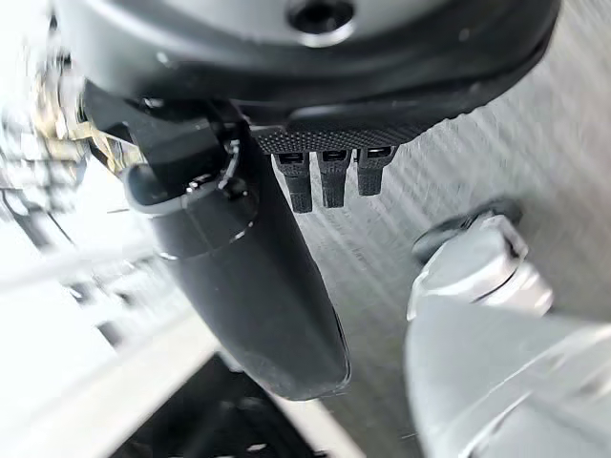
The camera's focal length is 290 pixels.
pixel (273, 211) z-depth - 67 millimetres
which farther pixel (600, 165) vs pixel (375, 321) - pixel (375, 321)
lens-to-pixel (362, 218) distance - 623 millimetres
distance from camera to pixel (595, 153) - 459 millimetres
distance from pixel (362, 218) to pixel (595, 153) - 395 millimetres
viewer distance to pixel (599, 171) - 461 millimetres
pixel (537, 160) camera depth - 492 millimetres
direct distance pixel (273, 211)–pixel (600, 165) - 637 millimetres
